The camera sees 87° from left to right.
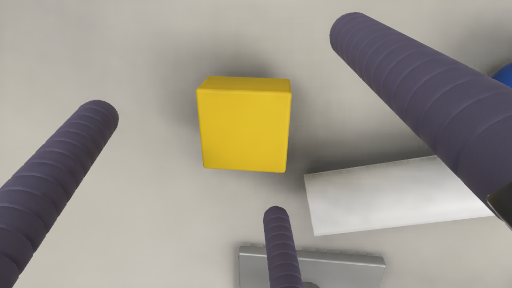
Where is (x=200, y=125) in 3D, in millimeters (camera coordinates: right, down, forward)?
(-31, -10, 149)

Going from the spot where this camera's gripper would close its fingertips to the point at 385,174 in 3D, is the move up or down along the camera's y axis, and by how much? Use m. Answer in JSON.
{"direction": "down", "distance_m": 0.026}

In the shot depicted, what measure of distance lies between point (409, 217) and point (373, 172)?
33 mm

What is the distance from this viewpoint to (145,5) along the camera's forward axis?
0.158m

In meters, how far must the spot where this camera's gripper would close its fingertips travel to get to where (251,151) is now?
0.018

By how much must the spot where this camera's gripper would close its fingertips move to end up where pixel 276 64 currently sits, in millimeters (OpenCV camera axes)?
(20, -43, 28)

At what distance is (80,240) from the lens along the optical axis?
0.872 feet

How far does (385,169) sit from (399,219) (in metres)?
0.031

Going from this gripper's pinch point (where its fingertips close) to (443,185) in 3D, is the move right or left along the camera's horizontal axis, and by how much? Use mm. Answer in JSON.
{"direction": "right", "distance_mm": 116}

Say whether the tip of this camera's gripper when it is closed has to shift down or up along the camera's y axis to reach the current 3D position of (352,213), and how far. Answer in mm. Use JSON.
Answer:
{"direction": "down", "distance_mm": 50}

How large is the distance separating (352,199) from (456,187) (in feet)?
0.191

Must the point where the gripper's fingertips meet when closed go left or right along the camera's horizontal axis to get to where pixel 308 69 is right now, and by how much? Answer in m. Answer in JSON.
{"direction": "right", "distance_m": 0.040}

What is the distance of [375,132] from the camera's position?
0.184 meters

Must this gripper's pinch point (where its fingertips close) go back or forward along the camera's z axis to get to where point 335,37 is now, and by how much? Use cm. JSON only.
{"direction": "back", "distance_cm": 3.9}

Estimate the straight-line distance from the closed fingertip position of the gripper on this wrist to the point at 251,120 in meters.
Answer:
0.008

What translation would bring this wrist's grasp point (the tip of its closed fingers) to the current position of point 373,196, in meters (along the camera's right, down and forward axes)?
(0.078, 0.039, 0.021)

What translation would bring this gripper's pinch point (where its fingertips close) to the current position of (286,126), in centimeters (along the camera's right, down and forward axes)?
(2.4, -0.2, 0.4)

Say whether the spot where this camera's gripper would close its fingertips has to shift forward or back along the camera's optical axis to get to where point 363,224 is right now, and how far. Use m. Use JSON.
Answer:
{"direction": "forward", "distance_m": 0.026}

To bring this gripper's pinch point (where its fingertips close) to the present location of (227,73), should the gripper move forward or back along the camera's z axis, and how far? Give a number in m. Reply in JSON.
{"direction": "forward", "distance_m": 0.033}

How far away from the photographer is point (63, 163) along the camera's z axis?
0.087m
